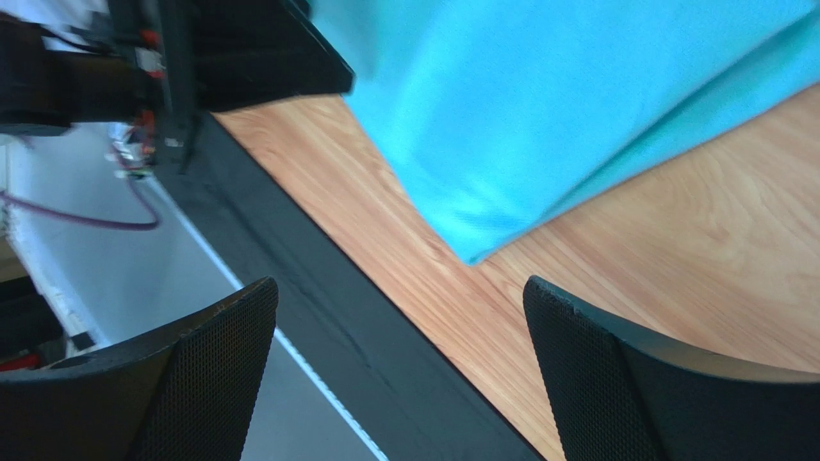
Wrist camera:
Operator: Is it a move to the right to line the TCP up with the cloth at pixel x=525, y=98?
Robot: Yes.
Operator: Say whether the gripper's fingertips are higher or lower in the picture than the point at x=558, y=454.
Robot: Higher.
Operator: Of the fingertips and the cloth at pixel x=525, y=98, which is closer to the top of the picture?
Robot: The cloth at pixel x=525, y=98.
